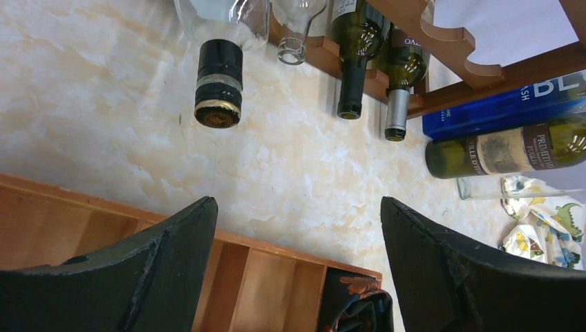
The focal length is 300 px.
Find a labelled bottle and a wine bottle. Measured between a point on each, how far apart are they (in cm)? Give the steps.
Labelled bottle: at (401, 59), depth: about 41.0 cm
Wine bottle: at (544, 145), depth: about 38.7 cm
Difference in the image plane: about 21.6 cm
Depth difference = 41.0 - 38.7 = 2.3 cm
Straight-line distance = sqrt(difference in the image plane^2 + depth difference^2) = sqrt(21.6^2 + 2.3^2) = 21.7 cm
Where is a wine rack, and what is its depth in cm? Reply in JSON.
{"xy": [489, 79], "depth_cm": 37.1}
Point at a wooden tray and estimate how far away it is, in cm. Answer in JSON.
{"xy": [263, 280], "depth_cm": 28.9}
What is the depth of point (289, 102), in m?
0.346
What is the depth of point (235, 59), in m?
0.194
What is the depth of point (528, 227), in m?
0.723
